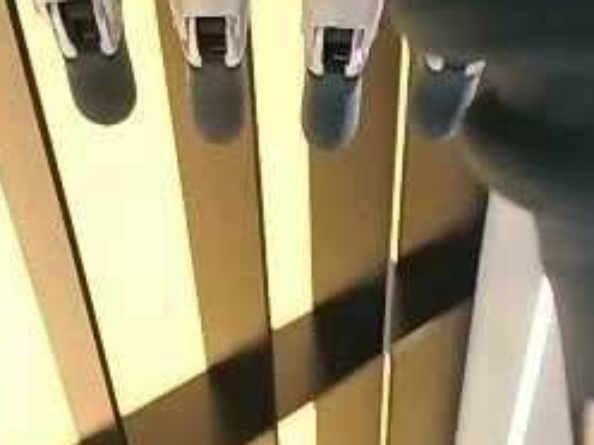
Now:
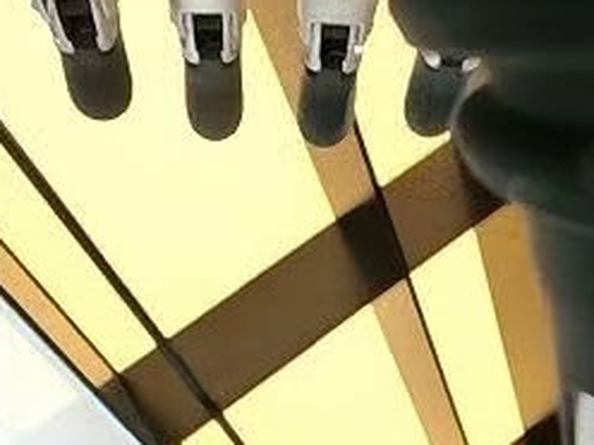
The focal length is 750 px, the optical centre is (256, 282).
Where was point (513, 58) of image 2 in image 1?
on the gripper
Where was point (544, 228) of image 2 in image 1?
on the gripper
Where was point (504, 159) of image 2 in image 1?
on the gripper
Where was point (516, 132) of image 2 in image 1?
on the gripper
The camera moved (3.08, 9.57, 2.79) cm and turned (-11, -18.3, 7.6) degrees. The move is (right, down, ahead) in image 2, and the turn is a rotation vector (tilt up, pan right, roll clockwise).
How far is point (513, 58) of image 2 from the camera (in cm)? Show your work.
Same point in image 1: it moves with the camera, so can't triangulate
Estimated depth ≈ 6.7 cm
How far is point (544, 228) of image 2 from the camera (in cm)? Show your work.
Same point in image 1: it moves with the camera, so can't triangulate
Estimated depth ≈ 7.7 cm
